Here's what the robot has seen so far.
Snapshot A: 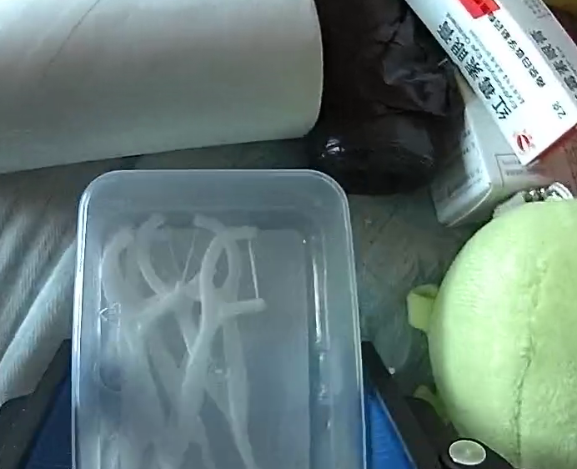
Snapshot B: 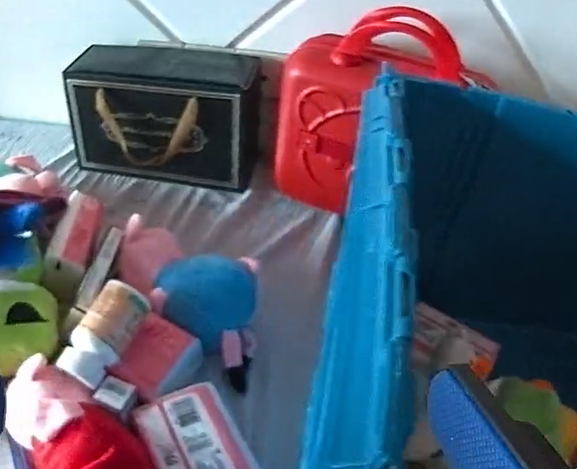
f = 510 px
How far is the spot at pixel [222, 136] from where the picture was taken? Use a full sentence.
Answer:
The photo places the spot at pixel [222, 136] at a depth of 704mm.
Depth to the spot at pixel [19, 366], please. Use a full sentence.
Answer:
By my estimate, the spot at pixel [19, 366] is 449mm from the camera.
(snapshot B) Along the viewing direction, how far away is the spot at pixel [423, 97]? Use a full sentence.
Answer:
The distance between the camera and the spot at pixel [423, 97] comes out to 446mm.
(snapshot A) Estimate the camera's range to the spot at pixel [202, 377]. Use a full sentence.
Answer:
The depth of the spot at pixel [202, 377] is 105mm.
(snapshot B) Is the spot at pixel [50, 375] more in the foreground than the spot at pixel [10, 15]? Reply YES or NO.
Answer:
YES
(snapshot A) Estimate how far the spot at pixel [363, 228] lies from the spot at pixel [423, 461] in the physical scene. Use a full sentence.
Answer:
The vector from the spot at pixel [423, 461] to the spot at pixel [363, 228] has a length of 75mm.
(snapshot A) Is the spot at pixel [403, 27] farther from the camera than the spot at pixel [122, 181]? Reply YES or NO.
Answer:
YES
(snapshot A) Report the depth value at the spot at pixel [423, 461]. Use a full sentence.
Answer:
In camera coordinates, the spot at pixel [423, 461] has a depth of 79mm.
